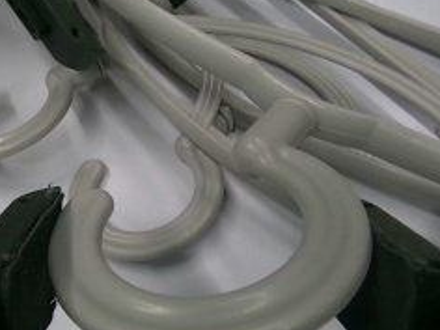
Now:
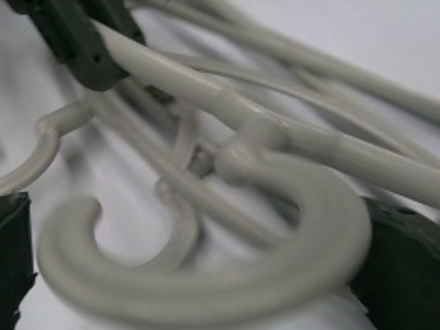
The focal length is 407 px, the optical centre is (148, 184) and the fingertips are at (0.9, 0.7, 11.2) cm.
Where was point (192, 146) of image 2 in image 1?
[217, 102]
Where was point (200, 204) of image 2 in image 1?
[223, 162]
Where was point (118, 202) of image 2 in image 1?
[135, 154]
